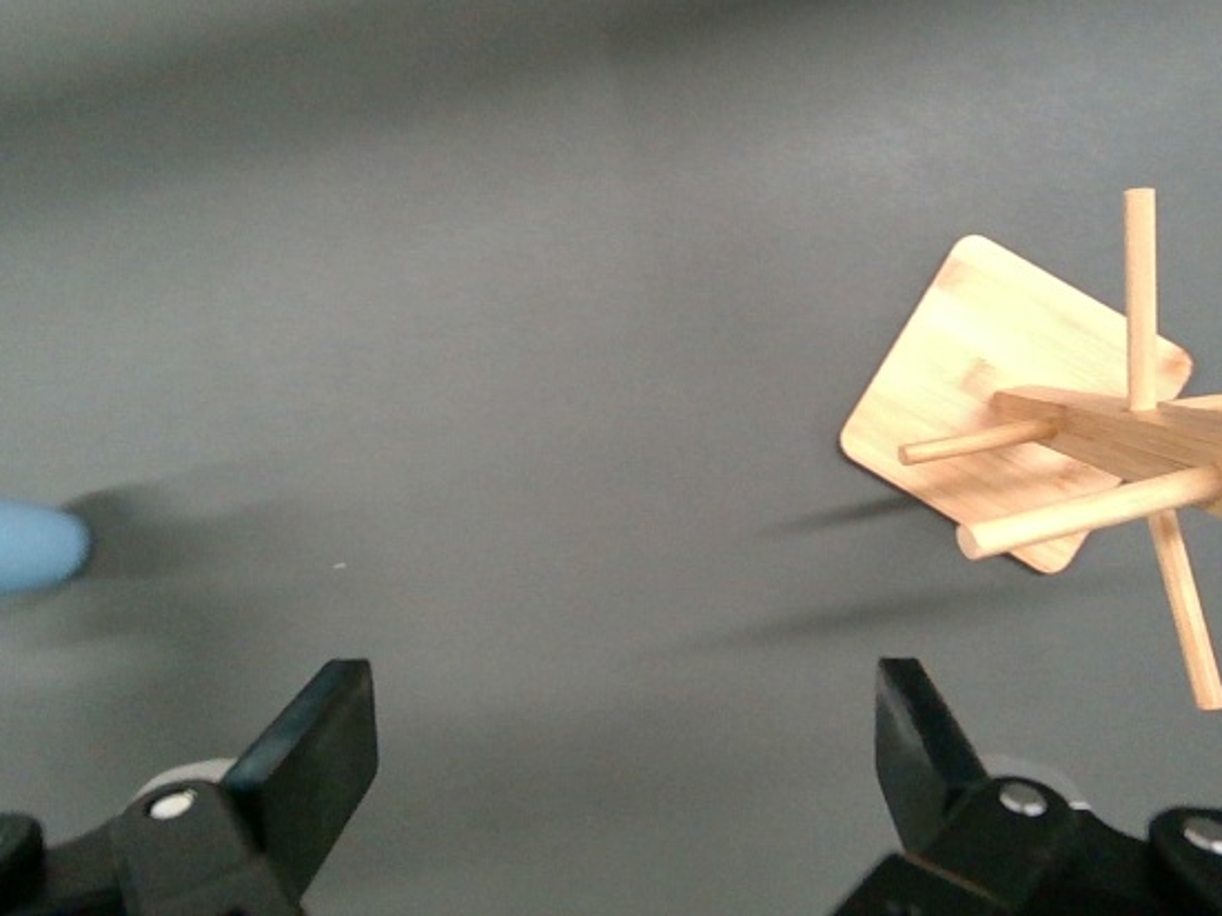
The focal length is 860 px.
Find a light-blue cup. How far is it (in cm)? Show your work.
Position in the image: (9, 548)
Opposite edges: (19, 502), (19, 591)
Span in pixels = 591 − 502 = 89 px
Real span ≈ 6.0 cm
Distance from the camera = focal length × real span / span in pixels = 860 × 6.0 / 89 = 58.0 cm
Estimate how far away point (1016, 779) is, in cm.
10.9
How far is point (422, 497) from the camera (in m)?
0.605
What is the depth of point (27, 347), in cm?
65.2
